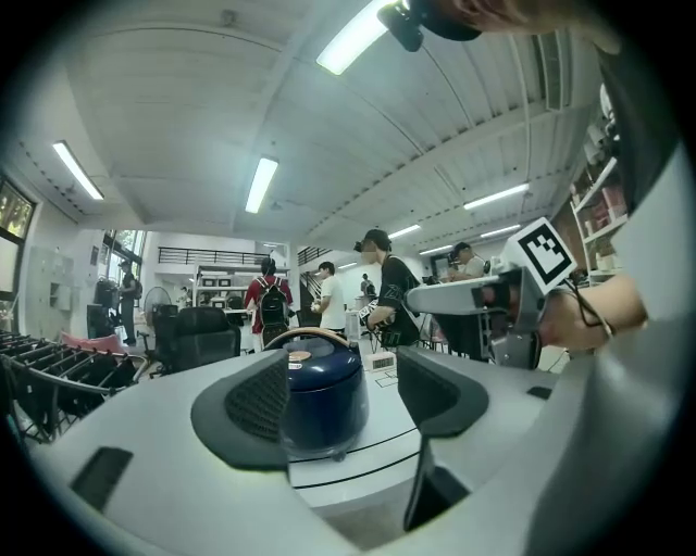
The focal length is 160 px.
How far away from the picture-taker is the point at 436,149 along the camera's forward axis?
1.64 m

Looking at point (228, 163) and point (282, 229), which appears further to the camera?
point (282, 229)

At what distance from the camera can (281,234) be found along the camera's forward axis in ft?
12.43

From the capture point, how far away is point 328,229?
3638mm

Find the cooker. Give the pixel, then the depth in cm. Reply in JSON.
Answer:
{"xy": [321, 384], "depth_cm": 26.1}

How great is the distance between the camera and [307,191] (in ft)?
8.11

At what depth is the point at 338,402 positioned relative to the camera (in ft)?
0.86

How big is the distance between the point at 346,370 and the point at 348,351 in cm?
5.8

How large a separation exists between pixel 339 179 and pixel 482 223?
14.518 feet

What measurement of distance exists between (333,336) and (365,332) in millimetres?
4133

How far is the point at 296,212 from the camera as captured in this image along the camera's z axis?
10.066ft

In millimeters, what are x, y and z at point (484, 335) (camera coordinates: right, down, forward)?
(163, 74, 152)

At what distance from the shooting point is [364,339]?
3.85 m

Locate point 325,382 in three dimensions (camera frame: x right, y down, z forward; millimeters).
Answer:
(-37, 202, 265)

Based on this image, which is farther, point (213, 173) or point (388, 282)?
point (213, 173)

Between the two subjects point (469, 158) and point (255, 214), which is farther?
point (255, 214)

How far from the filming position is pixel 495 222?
3631 millimetres

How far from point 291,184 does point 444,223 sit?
3.87 m
